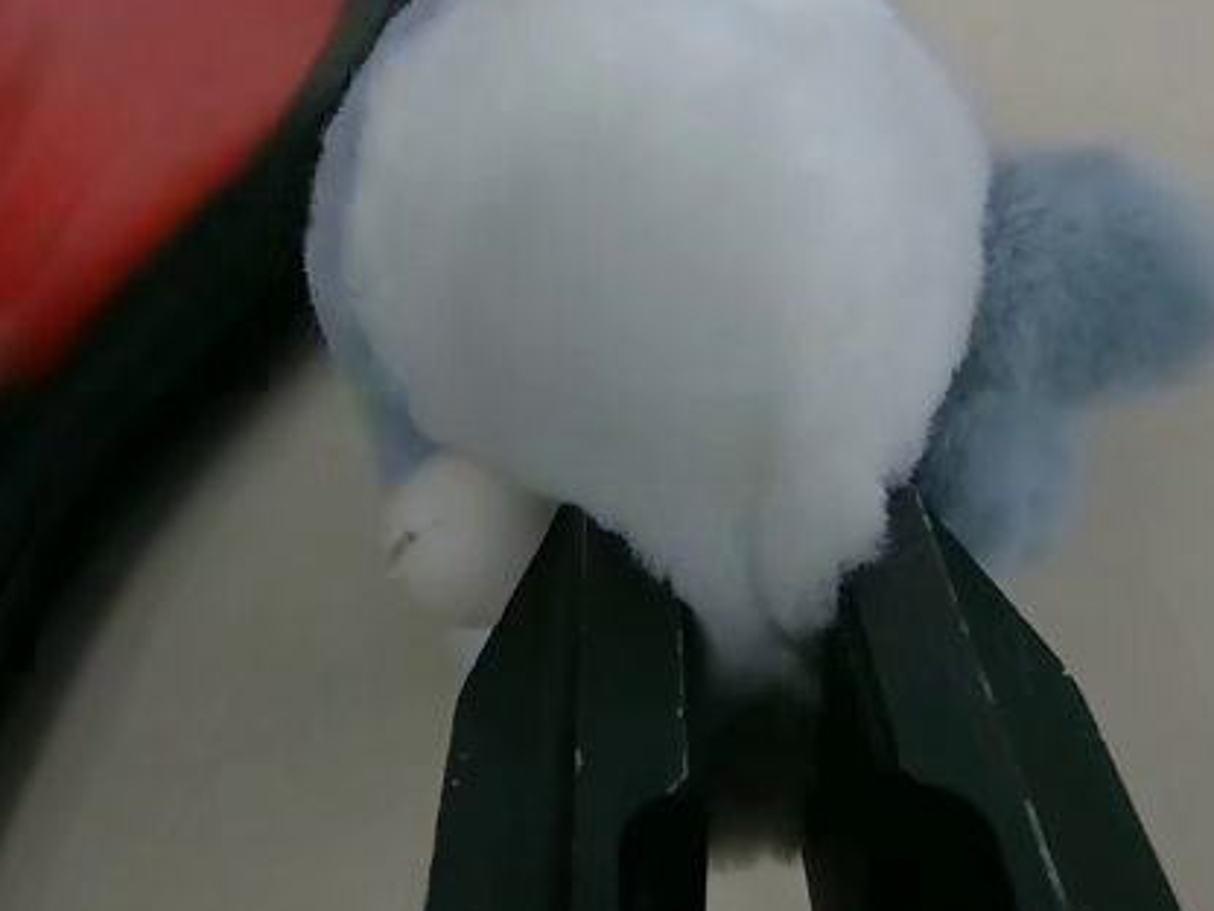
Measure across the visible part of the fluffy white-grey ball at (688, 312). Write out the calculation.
Actual span ≈ 6.1 cm
Edge pixels: (361, 71), (1021, 558)
Apparent span = √((1021 − 361)² + (558 − 71)²) = 820 px
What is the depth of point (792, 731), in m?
0.070
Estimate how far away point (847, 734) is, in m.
0.064
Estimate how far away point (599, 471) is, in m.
0.071
